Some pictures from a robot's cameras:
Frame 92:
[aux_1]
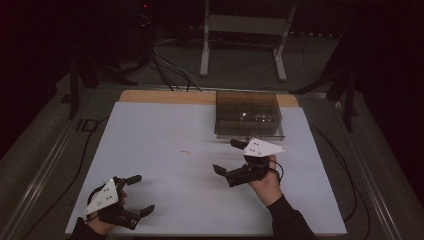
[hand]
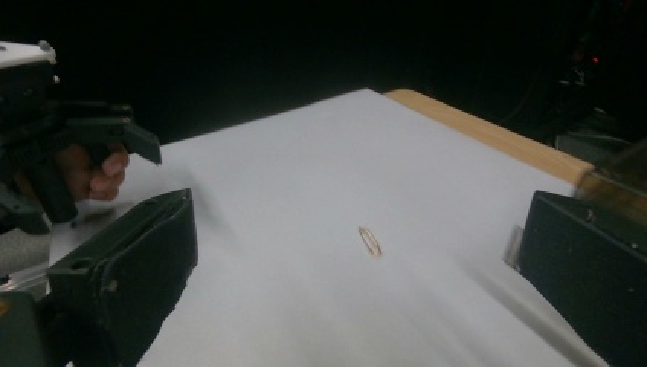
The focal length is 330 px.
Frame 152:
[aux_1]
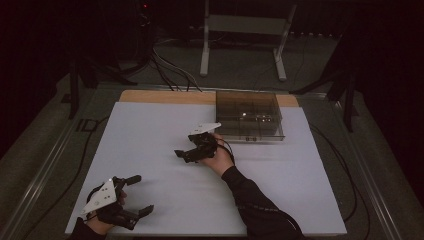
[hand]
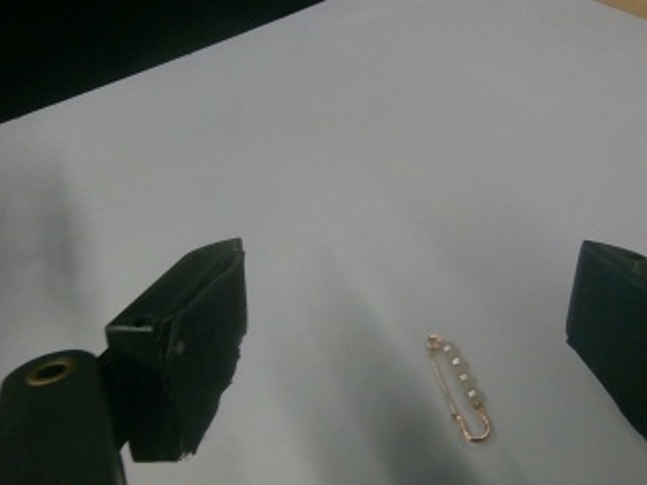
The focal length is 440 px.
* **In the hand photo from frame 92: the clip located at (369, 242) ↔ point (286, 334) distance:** 11 cm
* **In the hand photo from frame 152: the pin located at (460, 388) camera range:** 15 cm
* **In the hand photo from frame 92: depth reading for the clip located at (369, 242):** 31 cm
